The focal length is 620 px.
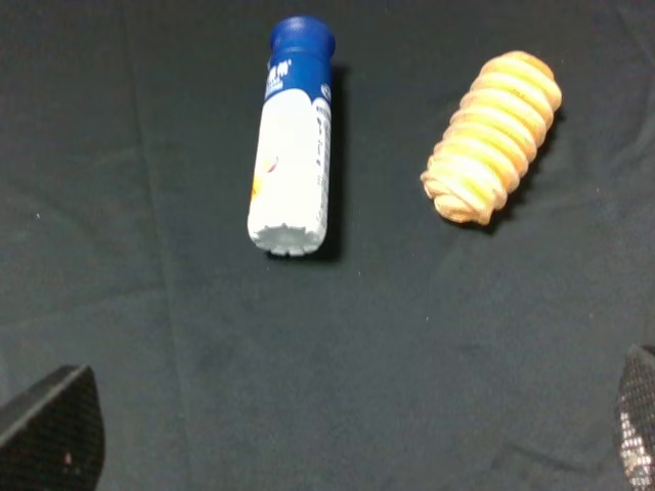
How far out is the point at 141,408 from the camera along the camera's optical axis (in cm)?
36.9

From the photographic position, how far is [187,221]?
431 mm

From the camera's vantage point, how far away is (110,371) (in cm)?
37.9

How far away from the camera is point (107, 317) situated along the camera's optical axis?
0.395 metres

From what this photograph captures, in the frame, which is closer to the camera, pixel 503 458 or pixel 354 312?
pixel 503 458

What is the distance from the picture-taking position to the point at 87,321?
15.49 inches

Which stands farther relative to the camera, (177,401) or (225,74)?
(225,74)

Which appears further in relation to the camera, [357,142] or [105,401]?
[357,142]

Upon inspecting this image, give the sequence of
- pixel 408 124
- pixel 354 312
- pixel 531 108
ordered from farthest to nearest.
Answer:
pixel 408 124 → pixel 531 108 → pixel 354 312

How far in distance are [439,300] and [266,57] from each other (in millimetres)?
243

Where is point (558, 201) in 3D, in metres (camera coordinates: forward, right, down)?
(0.450, 0.166, -0.030)

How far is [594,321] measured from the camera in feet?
1.336

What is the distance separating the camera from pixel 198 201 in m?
0.439

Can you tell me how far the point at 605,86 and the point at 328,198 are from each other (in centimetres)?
24.8

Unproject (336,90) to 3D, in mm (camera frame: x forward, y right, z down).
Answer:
(491, 7, -120)

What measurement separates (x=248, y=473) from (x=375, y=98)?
29.0cm

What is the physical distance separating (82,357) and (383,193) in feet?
0.743

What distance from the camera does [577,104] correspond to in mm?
493

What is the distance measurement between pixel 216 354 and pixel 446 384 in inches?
5.63

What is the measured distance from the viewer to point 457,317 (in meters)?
0.405

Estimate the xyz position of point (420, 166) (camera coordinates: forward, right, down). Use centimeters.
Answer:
(46.0, 6.9, -5.6)

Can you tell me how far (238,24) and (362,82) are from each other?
0.118 metres

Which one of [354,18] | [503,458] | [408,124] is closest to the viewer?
[503,458]
